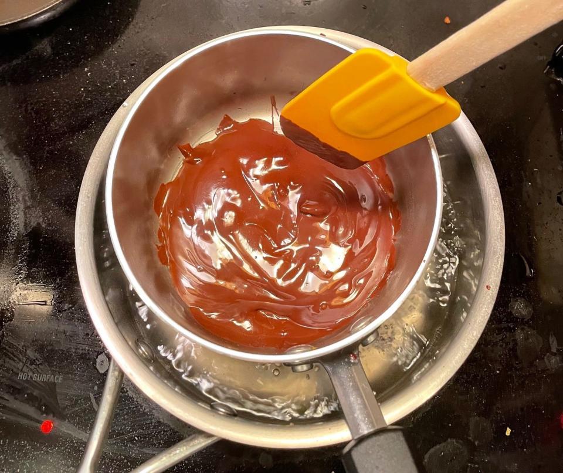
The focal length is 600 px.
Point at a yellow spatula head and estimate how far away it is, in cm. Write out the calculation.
Pixel: (365, 110)
Opposite edges: (282, 122), (456, 101)
Size in pixels = √((456 − 282)² + (122 − 101)²) = 175 px
Physical size ≈ 7.5 cm
Depth = focal length × physical size ÷ size in pixels = 600 × 7.5 ÷ 175 = 25.7 cm
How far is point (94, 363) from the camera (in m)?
0.34
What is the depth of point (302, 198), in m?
0.32
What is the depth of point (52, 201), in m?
0.36
